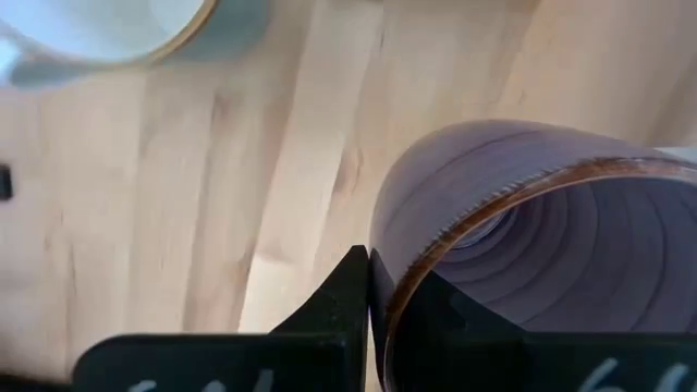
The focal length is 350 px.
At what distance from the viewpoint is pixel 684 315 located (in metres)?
0.104

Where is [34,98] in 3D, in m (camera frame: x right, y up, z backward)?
(-0.199, 0.064, -0.224)

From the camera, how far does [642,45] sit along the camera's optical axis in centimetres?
22.8

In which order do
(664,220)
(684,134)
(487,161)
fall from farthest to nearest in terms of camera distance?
(684,134), (664,220), (487,161)

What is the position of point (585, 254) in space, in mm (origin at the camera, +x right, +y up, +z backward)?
(85, -20, -125)

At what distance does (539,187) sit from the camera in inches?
2.70

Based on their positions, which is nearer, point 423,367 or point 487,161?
point 423,367

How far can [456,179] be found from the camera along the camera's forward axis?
0.287 feet

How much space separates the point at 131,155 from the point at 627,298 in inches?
10.78

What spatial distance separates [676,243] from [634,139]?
18.3cm

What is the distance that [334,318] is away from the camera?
6.2 cm

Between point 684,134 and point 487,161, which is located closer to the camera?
point 487,161

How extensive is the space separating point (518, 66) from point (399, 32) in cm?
8.2

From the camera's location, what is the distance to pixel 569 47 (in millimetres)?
227

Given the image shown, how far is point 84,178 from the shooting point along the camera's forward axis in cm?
24.0

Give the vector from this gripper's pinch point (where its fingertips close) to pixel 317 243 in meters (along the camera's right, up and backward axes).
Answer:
(-0.031, -0.015, -0.153)

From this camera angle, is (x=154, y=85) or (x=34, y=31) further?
(x=154, y=85)

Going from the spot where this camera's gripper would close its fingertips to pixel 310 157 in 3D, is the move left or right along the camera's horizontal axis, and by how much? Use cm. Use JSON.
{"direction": "left", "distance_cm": 3.4}

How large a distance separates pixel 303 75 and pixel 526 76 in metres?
0.147

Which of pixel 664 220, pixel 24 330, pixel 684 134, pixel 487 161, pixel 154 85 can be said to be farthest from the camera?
pixel 24 330

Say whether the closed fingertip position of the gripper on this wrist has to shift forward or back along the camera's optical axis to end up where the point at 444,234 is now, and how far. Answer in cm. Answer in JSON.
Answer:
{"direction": "back", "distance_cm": 3.7}

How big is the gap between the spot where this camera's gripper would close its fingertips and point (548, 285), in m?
0.068

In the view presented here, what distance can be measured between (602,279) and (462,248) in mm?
49

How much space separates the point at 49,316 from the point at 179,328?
3.85 inches

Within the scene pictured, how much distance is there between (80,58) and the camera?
114mm

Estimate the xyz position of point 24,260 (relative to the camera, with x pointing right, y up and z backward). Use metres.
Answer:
(-0.235, -0.046, -0.256)

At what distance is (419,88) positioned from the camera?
23.2cm
